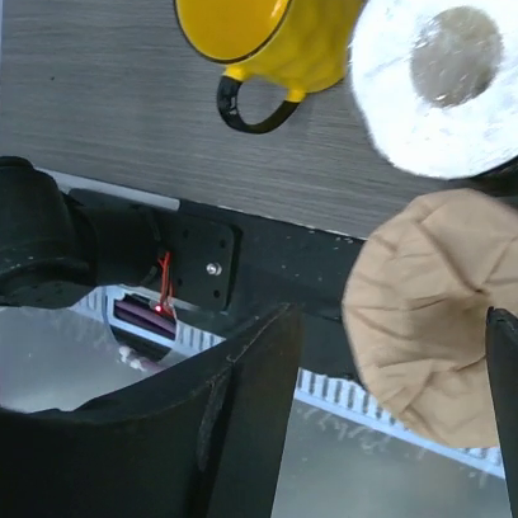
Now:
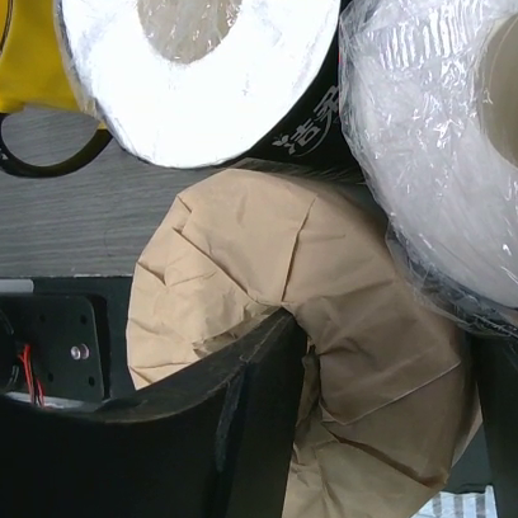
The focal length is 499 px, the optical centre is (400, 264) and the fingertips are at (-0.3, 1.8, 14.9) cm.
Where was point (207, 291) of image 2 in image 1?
[426, 266]
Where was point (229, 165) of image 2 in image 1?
[454, 182]
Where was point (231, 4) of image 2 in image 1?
[487, 79]
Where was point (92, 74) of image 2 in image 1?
[364, 95]
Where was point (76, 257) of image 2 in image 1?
[224, 191]
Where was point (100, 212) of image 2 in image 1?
[257, 161]
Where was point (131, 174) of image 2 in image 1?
[293, 138]
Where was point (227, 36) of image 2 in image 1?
[478, 97]
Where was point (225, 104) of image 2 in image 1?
[464, 141]
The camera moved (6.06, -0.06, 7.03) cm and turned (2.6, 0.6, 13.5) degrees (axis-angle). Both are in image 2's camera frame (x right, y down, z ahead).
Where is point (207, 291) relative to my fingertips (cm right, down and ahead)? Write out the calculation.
Match in image 1: (426, 266)
Lens distortion: small
Without the rotation = (426, 266) rotated by (-2.6, -0.6, -13.5) degrees = (423, 283)
Disparity in x = 423 - 207 = 216 px
Pixels from centre = 423 - 400 = 23 px
Depth = (focal length · move right - pixels from centre · move ahead) / disparity = (499 · 6.06 - 23 · 7.03) / 216 = (3023.94 - 161.69) / 216 = 2862.25 / 216 = 13.3 cm
Right of the camera = (x - centre x) · depth / focal length = (207 - 400) · 13.3 / 499 = -5.1 cm
Down from the camera = (y - centre y) · depth / focal length = (291 - 264) · 13.3 / 499 = 0.7 cm
Offset = (right, down, depth) - fingertips = (-5.1, 0.7, 13.3) - (-0.3, 1.8, 14.9) = (-4.8, -1.1, -1.6) cm
Between the fingers? no
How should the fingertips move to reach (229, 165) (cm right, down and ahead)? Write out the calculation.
Match in image 1: (454, 182)
Lens distortion: small
Without the rotation = (454, 182) rotated by (-2.6, -0.6, -13.5) degrees = (431, 195)
Disparity in x = 431 - 229 = 202 px
Pixels from centre = 431 - 400 = 31 px
Depth = (focal length · move right - pixels from centre · move ahead) / disparity = (499 · 6.06 - 31 · 7.03) / 202 = (3023.94 - 217.93) / 202 = 2806.01 / 202 = 13.9 cm
Right of the camera = (x - centre x) · depth / focal length = (229 - 400) · 13.9 / 499 = -4.8 cm
Down from the camera = (y - centre y) · depth / focal length = (165 - 264) · 13.9 / 499 = -2.8 cm
Offset = (right, down, depth) - fingertips = (-4.8, -2.8, 13.9) - (-0.3, 1.8, 14.9) = (-4.5, -4.6, -1.0) cm
Between the fingers? no
